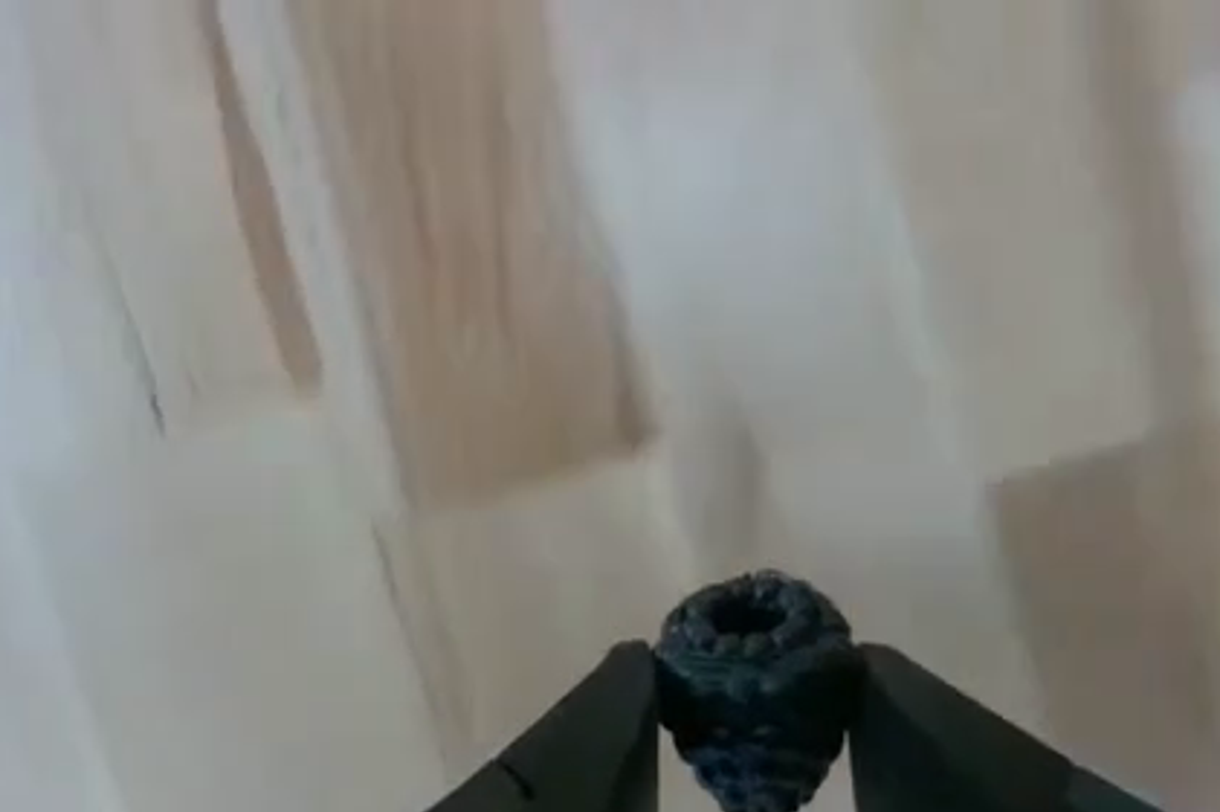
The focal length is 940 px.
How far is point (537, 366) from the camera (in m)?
0.14
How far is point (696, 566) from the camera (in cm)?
13.9
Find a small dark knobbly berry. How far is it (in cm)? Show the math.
Pixel: (754, 691)
Endpoints: (712, 587), (814, 792)
Size in the image = √((814 − 712)² + (792 − 587)²) = 229 px
Physical size ≈ 2.5 cm
Depth = focal length × physical size / size in the image = 940 × 2.5 / 229 = 10.3 cm
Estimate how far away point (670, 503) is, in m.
0.14
